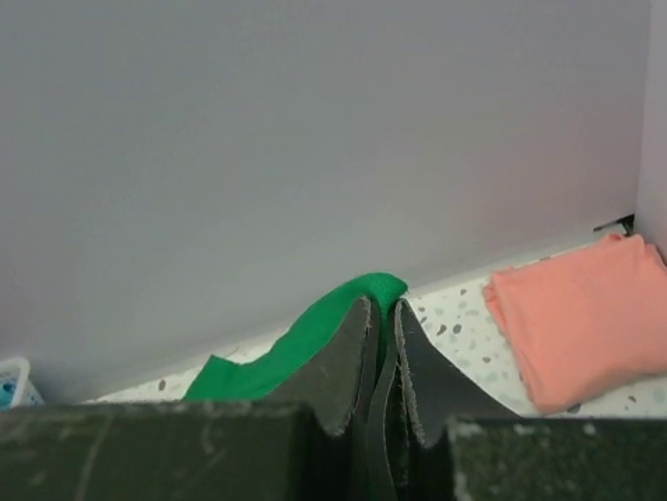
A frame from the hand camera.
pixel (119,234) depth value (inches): 28.9
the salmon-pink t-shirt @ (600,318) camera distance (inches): 26.4
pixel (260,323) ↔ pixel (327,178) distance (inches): 11.9
